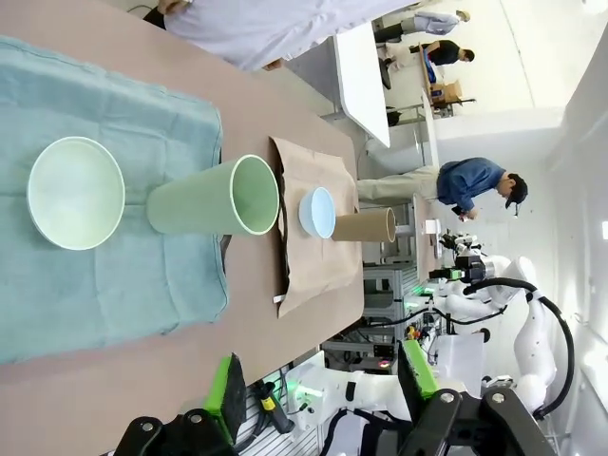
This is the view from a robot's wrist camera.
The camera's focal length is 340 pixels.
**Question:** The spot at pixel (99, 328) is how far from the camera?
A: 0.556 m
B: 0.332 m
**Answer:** B: 0.332 m

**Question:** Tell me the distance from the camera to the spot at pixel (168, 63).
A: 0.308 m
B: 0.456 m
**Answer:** B: 0.456 m

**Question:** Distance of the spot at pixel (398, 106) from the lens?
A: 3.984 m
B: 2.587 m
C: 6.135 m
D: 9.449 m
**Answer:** A: 3.984 m

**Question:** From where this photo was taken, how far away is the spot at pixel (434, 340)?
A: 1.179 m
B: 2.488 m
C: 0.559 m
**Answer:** B: 2.488 m

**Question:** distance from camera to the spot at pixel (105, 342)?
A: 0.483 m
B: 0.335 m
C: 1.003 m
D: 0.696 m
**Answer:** B: 0.335 m

